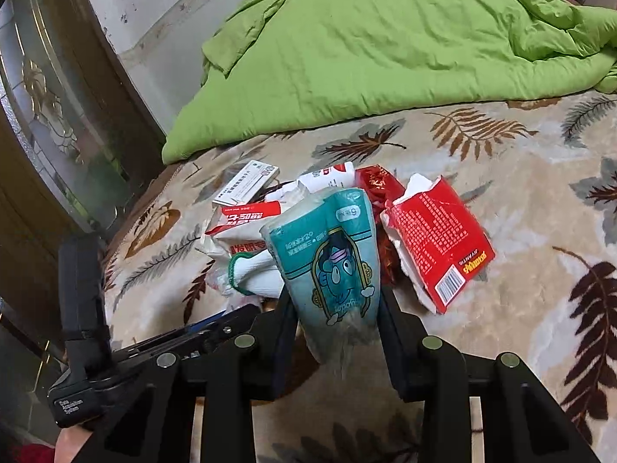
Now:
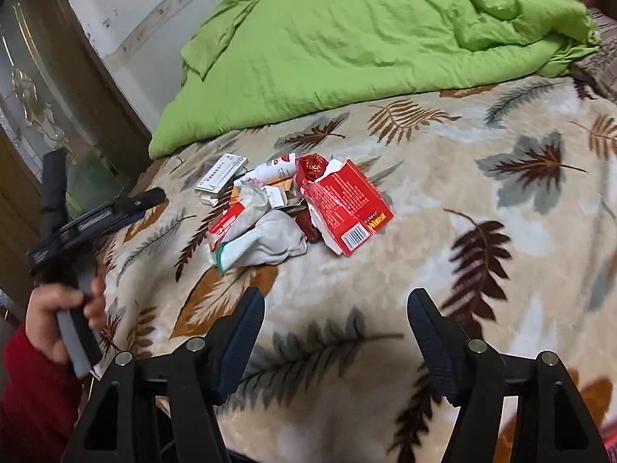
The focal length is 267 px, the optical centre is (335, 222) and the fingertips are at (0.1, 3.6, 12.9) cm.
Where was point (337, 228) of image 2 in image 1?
[429, 273]
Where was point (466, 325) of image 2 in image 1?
[592, 398]
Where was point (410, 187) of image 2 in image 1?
[509, 217]
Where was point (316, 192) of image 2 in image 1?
[398, 220]
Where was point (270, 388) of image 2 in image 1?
out of view
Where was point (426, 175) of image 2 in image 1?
[525, 203]
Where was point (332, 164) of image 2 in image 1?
[417, 182]
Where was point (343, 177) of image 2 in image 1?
[435, 199]
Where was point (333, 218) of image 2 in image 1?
[423, 259]
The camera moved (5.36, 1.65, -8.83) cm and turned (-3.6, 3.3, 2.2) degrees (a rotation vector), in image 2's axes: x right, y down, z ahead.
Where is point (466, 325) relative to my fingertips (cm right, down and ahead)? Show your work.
Same point in image 1: (592, 398)
Lens distortion: too large to triangulate
Estimated depth: about 17.6 cm
Right of the camera: about 10.1 cm
Down from the camera: about 8.0 cm
Offset = (right, down, depth) - fingertips = (10.1, 8.0, 17.6) - (0.1, 3.6, 12.9) = (10.0, 4.4, 4.7) cm
Between the fingers? no
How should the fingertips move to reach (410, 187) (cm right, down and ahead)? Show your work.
Same point in image 1: (509, 217)
Lens distortion: too large to triangulate
Estimated depth: about 28.9 cm
Right of the camera: about 8.3 cm
Down from the camera: about -3.9 cm
Offset = (right, down, depth) - fingertips = (8.3, -3.9, 28.9) - (0.1, 3.6, 12.9) = (8.2, -7.5, 16.0) cm
Between the fingers? no
